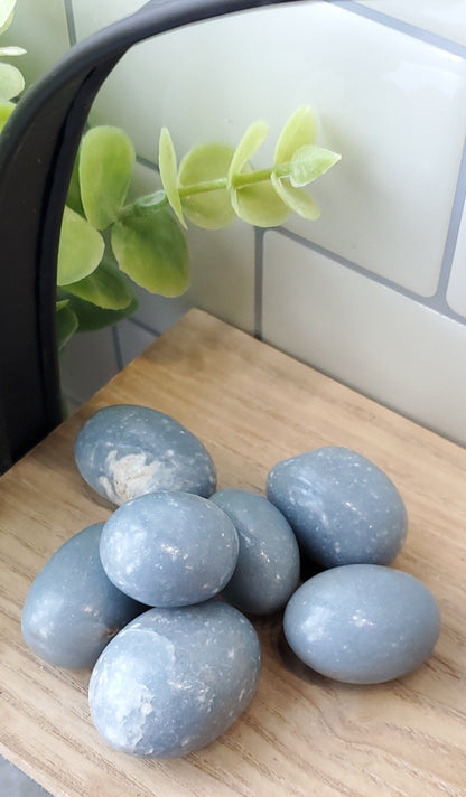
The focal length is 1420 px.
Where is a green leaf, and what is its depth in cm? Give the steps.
Position in the image: (104, 174)
Edges: (100, 228), (109, 127)
Span in pixels = √((109 - 100)² + (228 - 127)²) = 101 px
Real span ≈ 3.9 cm
Depth = focal length · real span / span in pixels = 1420 · 3.9 / 101 = 54.8 cm
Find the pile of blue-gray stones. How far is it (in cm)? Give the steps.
Position in the image: (217, 579)
Edges: (26, 602), (416, 579)
Span in pixels = √((416 - 26)² + (602 - 579)²) = 391 px
Real span ≈ 13.2 cm
Depth = focal length · real span / span in pixels = 1420 · 13.2 / 391 = 47.9 cm
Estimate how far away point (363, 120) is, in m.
0.512
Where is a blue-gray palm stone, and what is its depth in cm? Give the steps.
Position in the image: (174, 680)
Edges: (98, 729), (252, 628)
Span in pixels = √((252 - 98)² + (729 - 628)²) = 184 px
Real span ≈ 6.0 cm
Depth = focal length · real span / span in pixels = 1420 · 6.0 / 184 = 46.3 cm
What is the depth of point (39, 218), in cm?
49.5
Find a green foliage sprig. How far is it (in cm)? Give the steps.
Position in the image: (167, 211)
Edges: (57, 275), (315, 137)
Span in pixels = √((315 - 57)² + (275 - 137)²) = 293 px
Real span ≈ 11.3 cm
Depth = focal length · real span / span in pixels = 1420 · 11.3 / 293 = 54.8 cm
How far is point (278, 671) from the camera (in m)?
0.500
